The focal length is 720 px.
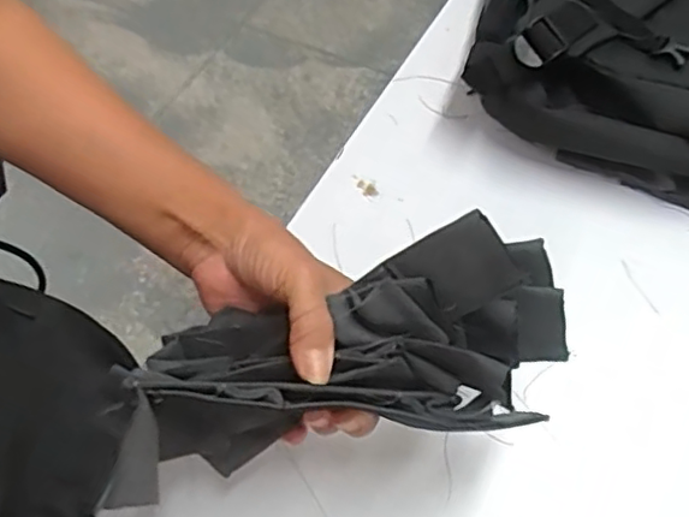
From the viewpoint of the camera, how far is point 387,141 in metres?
0.565

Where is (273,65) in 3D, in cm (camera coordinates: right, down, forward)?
(-18.1, -49.8, 186.8)

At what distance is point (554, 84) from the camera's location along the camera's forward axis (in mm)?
494

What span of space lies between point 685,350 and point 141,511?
35.3cm

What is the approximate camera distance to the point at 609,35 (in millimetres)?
495

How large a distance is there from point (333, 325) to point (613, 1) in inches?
13.17

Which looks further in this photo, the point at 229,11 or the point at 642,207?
the point at 229,11

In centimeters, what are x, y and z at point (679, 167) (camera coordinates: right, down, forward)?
(23.2, -6.3, 47.8)

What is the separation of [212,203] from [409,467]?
7.74 inches

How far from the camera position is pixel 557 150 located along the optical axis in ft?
1.711

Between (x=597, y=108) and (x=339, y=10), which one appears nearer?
(x=597, y=108)

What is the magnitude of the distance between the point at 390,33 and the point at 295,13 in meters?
0.293

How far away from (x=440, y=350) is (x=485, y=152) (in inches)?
10.78

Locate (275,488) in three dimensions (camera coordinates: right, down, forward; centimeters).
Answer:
(-4.1, 13.8, 43.4)

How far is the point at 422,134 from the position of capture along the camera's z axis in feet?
1.868

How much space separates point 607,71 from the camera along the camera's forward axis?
486mm

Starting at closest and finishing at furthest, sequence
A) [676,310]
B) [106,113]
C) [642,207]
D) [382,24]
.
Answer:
[106,113] → [676,310] → [642,207] → [382,24]

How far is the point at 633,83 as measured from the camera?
1.580ft

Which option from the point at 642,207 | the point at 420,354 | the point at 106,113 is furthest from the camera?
the point at 642,207

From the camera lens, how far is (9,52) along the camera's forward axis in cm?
34.6

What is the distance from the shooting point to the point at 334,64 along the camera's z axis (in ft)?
6.052

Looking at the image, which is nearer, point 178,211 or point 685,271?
point 178,211

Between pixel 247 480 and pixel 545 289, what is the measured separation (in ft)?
0.715
